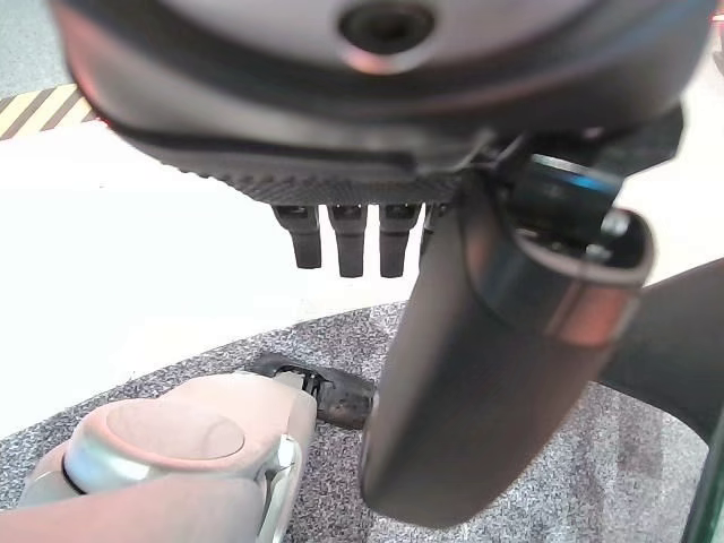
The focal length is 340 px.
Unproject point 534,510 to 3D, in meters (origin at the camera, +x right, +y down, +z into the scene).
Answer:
(0.217, 0.309, 0.469)

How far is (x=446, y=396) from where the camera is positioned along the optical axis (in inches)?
2.46

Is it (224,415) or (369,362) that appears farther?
(369,362)

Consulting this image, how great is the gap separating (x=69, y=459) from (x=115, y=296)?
0.41m

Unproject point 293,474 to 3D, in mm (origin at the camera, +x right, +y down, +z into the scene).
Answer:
(-48, 106, 193)

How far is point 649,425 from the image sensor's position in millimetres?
526

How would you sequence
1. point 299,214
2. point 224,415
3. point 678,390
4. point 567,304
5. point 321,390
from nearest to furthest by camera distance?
point 567,304 → point 299,214 → point 224,415 → point 678,390 → point 321,390

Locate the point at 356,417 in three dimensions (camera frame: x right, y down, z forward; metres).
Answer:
(-0.027, 0.172, 0.445)

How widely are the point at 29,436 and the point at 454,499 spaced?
558mm

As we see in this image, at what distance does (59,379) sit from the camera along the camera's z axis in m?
0.42

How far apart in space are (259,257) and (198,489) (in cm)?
39.4

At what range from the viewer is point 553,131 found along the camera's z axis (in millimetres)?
52

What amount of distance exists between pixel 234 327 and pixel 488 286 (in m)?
0.48

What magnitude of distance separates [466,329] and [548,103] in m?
0.04

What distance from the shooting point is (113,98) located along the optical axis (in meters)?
0.05

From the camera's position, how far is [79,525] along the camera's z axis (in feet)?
0.32

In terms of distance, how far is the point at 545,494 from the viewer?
476mm

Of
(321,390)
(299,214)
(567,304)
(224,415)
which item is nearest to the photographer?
(567,304)

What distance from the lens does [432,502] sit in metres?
0.08

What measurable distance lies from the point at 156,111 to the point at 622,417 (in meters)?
0.67

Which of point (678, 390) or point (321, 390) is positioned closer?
point (678, 390)

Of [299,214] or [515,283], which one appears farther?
[299,214]

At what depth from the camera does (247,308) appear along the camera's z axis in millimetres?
482
